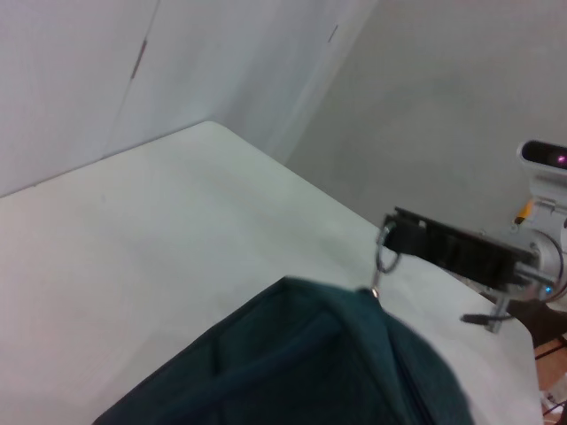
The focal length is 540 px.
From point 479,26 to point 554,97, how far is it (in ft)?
0.850

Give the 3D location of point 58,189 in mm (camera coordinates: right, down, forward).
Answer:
(-218, -26, 542)

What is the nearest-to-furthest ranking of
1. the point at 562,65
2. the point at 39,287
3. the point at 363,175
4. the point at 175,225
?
the point at 39,287
the point at 175,225
the point at 562,65
the point at 363,175

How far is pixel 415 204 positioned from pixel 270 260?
103.4 centimetres

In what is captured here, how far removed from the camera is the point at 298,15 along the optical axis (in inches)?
34.37

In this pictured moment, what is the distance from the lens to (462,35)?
1371mm

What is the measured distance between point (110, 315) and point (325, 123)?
3.953 ft

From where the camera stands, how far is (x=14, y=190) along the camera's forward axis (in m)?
0.503

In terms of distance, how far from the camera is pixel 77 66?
0.456 m

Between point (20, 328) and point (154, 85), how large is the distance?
0.306 meters

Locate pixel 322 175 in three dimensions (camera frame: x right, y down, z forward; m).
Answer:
(0.134, -0.119, 1.632)

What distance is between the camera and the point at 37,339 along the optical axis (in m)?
0.398

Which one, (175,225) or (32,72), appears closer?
(32,72)

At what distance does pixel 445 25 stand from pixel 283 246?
97.2 cm

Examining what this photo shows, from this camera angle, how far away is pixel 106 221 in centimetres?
54.0

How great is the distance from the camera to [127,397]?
15.10 inches

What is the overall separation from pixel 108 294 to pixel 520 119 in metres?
1.250

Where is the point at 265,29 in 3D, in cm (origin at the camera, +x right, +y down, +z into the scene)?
(-1.8, -26.9, 78.4)

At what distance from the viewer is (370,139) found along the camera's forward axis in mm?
1542

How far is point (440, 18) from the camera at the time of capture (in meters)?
1.372

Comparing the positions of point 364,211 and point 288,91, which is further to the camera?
point 364,211

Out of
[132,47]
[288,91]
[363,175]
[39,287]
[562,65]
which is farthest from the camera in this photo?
[363,175]

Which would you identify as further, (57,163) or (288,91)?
(288,91)
